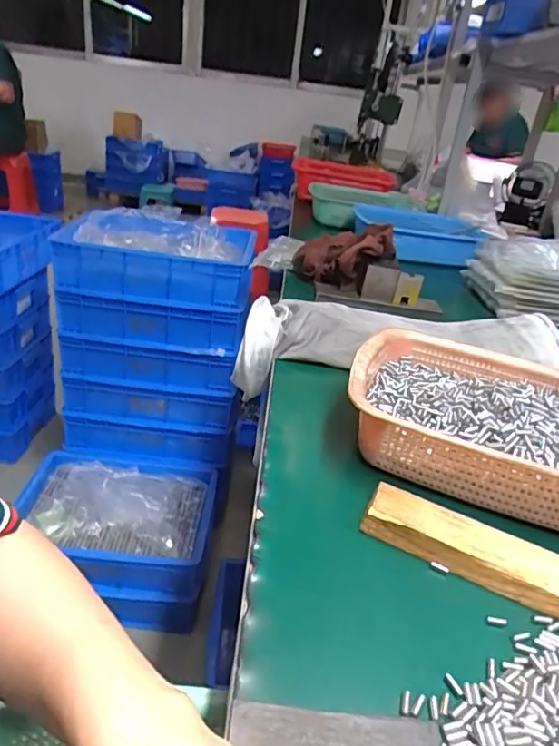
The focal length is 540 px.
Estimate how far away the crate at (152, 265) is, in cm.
117.0
